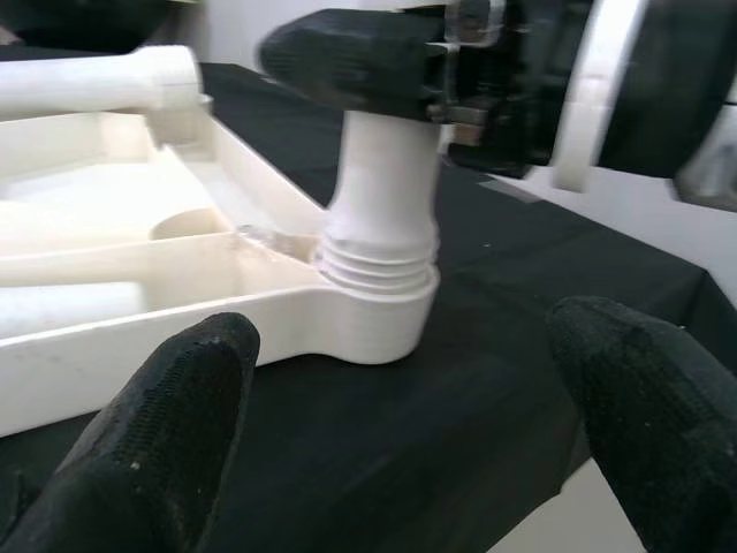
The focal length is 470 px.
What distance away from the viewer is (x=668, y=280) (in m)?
0.352

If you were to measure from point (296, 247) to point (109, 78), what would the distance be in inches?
11.45

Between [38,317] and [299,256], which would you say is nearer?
[38,317]

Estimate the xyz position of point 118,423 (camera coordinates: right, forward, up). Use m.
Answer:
(-0.034, 0.061, -0.019)

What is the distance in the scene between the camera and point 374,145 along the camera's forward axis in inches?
6.48

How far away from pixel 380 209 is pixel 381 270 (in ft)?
0.082

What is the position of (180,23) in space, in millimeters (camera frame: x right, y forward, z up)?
(-402, 972, 522)

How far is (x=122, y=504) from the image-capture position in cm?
5.6

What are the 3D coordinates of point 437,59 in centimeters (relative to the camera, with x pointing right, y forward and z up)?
(1.7, 12.8, 5.9)

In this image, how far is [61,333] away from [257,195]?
21.0cm

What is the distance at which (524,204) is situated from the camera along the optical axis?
1.442 ft

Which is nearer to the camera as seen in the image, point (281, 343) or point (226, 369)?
point (226, 369)

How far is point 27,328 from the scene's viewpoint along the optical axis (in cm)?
15.7

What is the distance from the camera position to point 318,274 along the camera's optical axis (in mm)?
193

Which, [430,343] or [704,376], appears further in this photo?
[430,343]

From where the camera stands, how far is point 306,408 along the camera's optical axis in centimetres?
18.3

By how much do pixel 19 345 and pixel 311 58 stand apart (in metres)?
0.121

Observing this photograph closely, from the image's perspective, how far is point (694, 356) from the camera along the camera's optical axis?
2.70 inches

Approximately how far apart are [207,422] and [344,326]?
12.4cm

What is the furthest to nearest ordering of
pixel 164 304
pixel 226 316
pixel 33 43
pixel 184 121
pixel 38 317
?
pixel 33 43 → pixel 184 121 → pixel 164 304 → pixel 38 317 → pixel 226 316

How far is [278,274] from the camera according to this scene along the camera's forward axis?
0.204m

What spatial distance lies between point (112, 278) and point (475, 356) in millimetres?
163

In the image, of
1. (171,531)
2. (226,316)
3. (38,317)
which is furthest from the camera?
(38,317)
